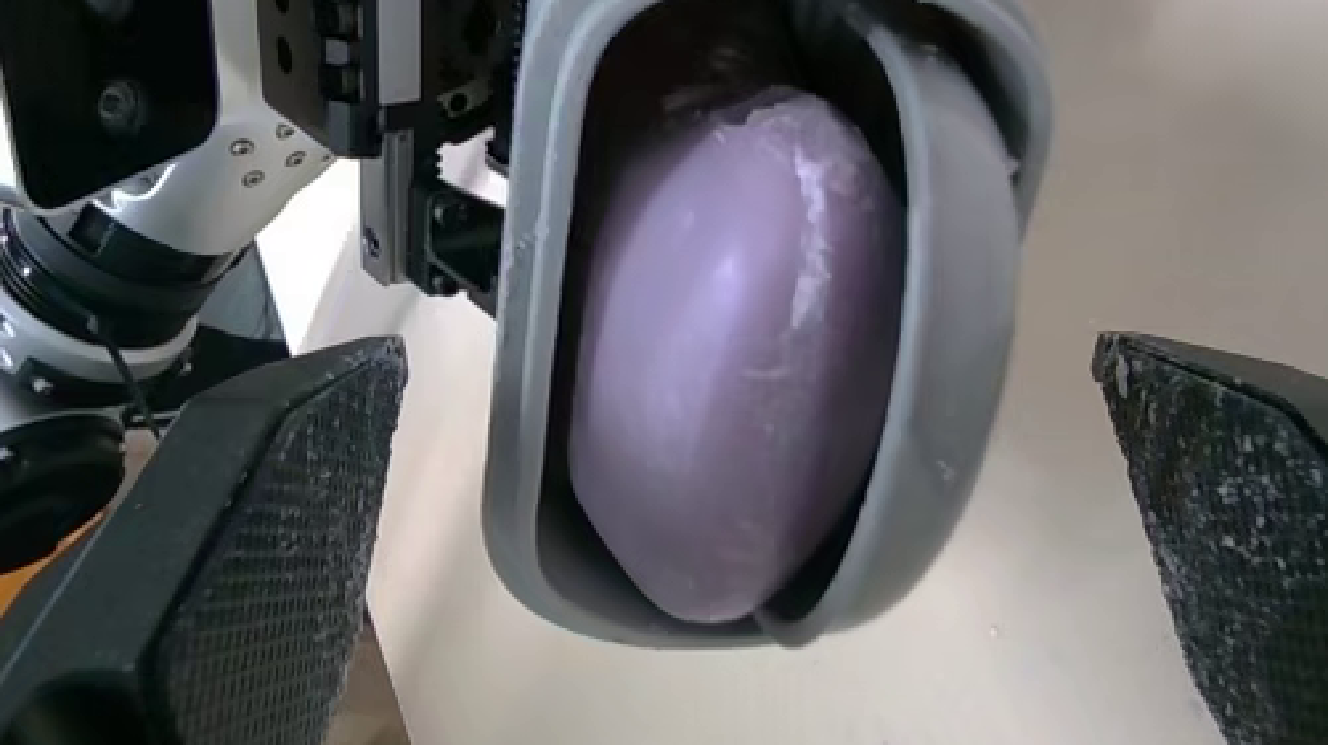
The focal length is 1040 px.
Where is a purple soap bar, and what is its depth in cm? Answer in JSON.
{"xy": [748, 245], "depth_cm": 7.3}
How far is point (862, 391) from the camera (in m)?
0.076
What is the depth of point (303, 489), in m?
0.074
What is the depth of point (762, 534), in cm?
7.6
